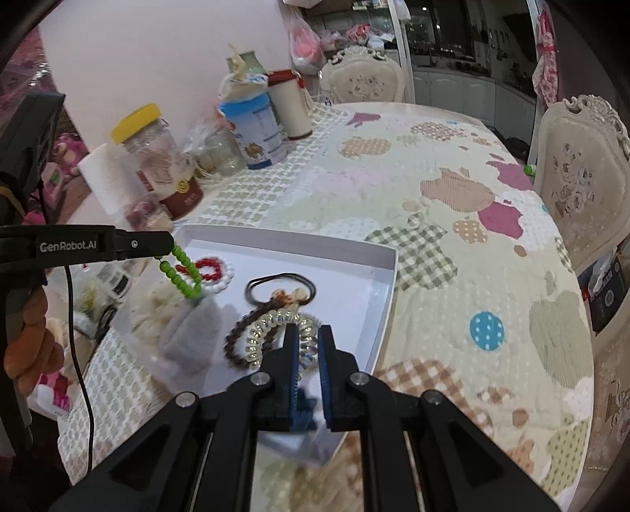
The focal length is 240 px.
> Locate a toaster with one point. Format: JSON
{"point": null}
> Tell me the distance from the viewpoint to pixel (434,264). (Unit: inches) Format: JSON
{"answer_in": 9.4}
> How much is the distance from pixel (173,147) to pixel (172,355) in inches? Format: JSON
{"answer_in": 15.9}
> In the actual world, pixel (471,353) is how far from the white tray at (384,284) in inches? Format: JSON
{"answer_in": 4.5}
